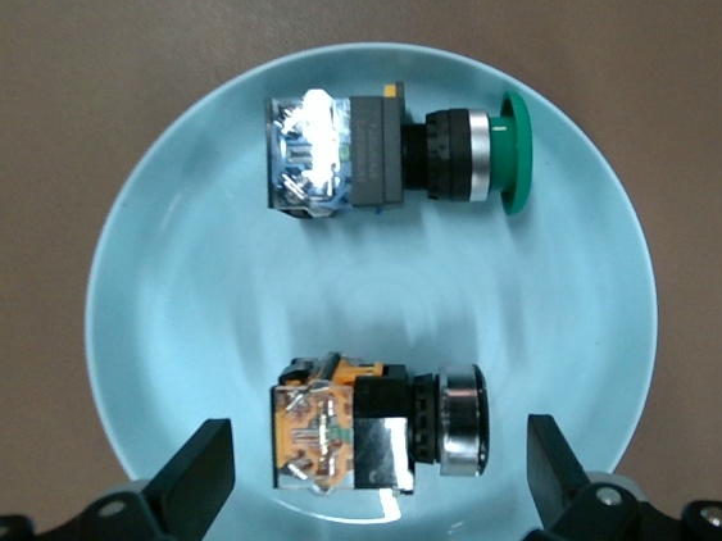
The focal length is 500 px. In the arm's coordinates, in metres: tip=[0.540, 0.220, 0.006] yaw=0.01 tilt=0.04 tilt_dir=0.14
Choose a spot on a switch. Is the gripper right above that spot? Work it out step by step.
Switch: at (372, 436)
Spot straight below the gripper: (383, 426)
Offset right in the picture ≈ -0.003 m
Offset up in the picture ≈ 0.003 m
Picture right, in the arm's axes = (cos(yaw), sin(yaw)) = (cos(0.01), sin(0.01)) = (1.000, 0.010)
Picture up, in the arm's axes = (-sin(yaw), cos(yaw)) = (-0.010, 1.000)
Move = offset right × picture right + offset up × picture up = -0.003 × (1.000, 0.010) + 0.003 × (-0.010, 1.000) = (-0.003, 0.003) m
New position = tip + move = (0.540, 0.220) + (-0.003, 0.003) = (0.537, 0.223) m
Length of the move = √((-0.003)² + 0.003²) = 0.004 m
Lined up (within 0.02 m)? 0.004 < 0.02, so yes
